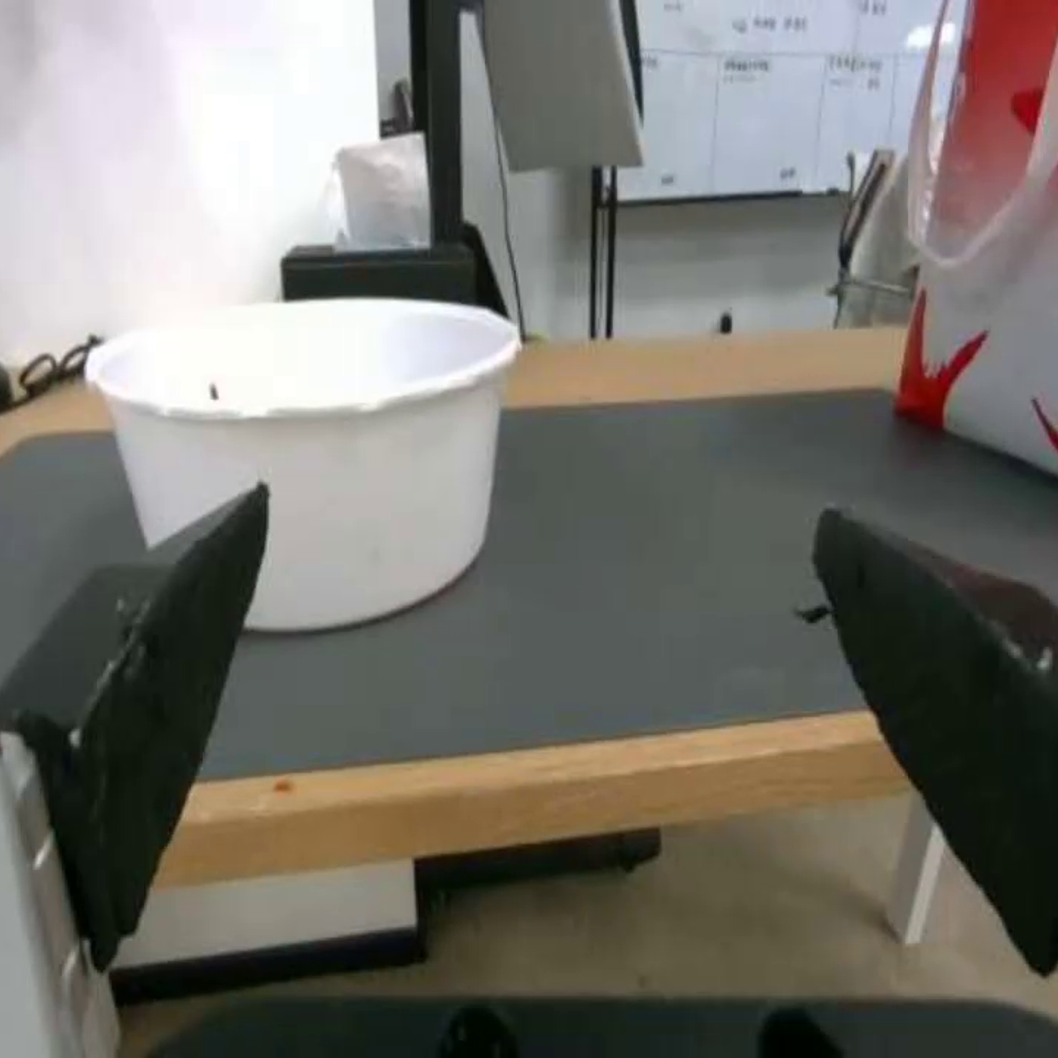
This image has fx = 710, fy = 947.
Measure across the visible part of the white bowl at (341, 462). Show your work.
Physical size ≈ 18.4 cm
Edges: (128, 478), (496, 452)
Apparent size = √((496 − 128)² + (478 − 452)²) = 369 px
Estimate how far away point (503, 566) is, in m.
0.405
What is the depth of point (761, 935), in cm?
117.4
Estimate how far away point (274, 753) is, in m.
0.287
